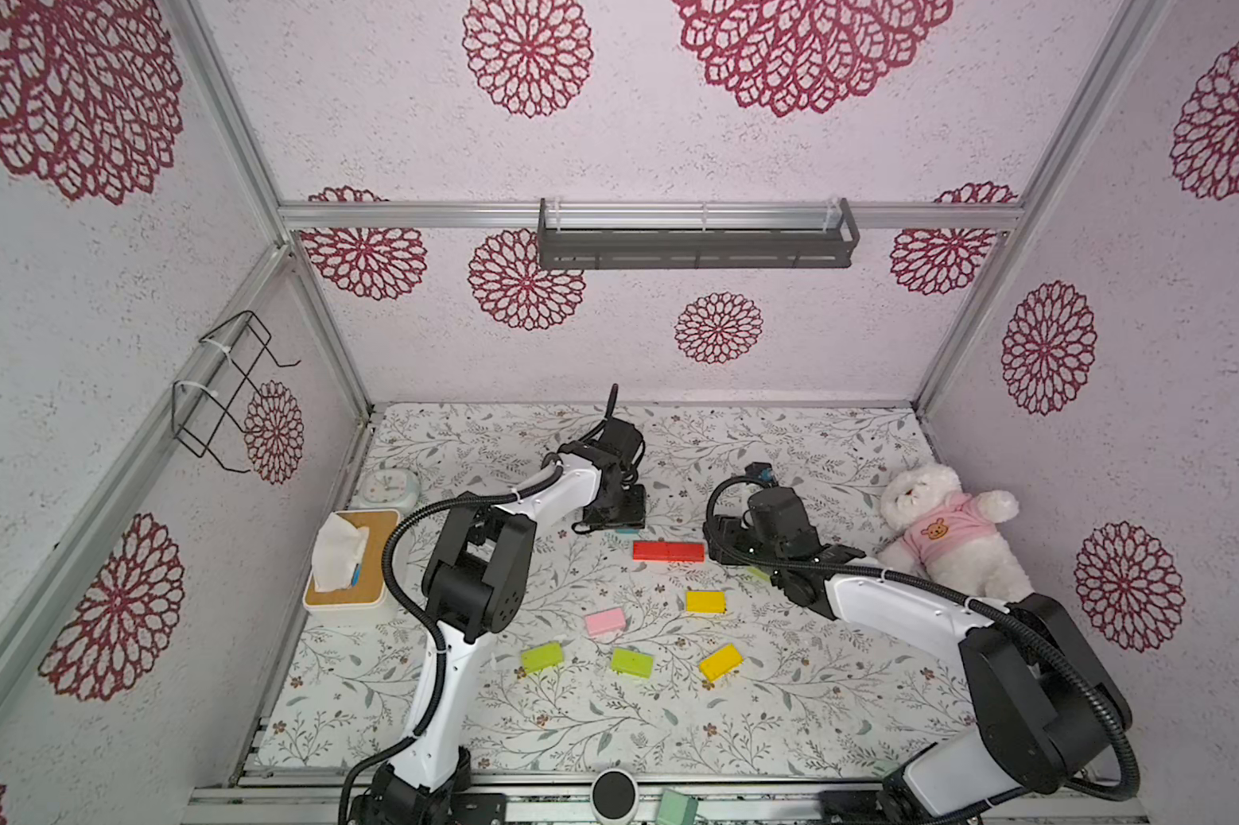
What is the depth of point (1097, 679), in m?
0.47
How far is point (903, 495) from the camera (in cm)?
98.6
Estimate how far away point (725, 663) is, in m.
0.89
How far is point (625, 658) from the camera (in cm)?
89.5
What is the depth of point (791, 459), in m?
1.15
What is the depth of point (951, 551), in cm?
92.7
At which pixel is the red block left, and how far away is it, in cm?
(651, 551), 100.9 cm
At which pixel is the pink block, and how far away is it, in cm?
(613, 619), 93.3 cm
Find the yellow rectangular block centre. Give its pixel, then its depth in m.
(696, 601), 0.965 m
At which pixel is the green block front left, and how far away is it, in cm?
(551, 654), 90.4 cm
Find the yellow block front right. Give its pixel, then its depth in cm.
(721, 661), 89.2 cm
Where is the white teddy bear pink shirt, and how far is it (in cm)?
(946, 535), 92.9 cm
